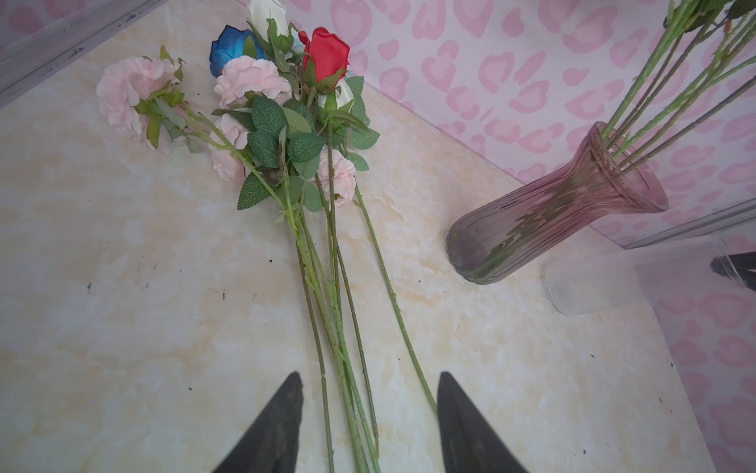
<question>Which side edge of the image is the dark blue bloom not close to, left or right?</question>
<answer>right</answer>
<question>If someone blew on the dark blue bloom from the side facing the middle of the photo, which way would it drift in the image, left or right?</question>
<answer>left</answer>
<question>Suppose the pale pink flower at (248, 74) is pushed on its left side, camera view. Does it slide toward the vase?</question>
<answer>yes</answer>
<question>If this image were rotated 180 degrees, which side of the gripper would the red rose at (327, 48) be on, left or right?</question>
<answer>right</answer>
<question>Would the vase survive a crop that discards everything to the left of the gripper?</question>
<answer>yes</answer>
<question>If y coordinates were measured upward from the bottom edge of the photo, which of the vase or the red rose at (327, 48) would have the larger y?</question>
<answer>the red rose</answer>
